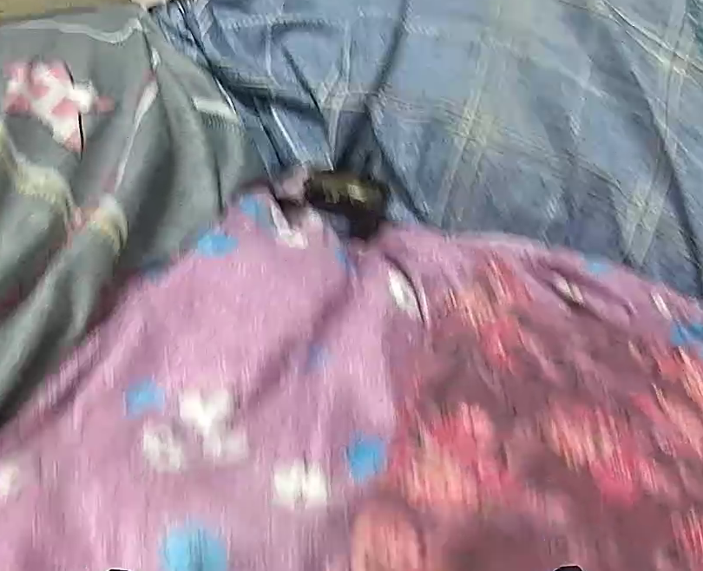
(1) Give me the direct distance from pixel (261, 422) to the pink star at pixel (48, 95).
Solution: approx. 26.5 centimeters
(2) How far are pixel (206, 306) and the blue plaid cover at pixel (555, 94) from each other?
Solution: approx. 32.1 centimeters
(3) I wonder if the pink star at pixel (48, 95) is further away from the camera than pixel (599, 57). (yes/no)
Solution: no
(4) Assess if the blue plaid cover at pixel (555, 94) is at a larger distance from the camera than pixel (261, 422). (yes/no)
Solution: yes
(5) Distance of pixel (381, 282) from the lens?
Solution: approx. 32.5 centimeters
